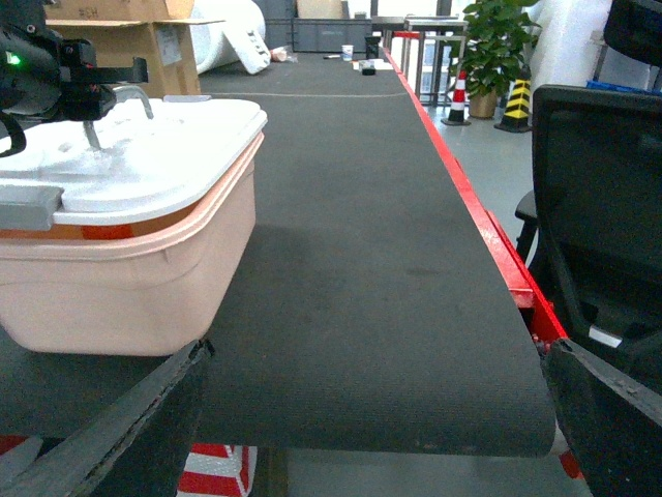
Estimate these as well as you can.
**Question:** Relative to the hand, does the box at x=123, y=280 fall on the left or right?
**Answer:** Left

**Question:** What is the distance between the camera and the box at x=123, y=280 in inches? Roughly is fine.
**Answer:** About 12 in

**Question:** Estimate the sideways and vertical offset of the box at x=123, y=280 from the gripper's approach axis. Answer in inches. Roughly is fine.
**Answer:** 7 in to the left, then 4 in down

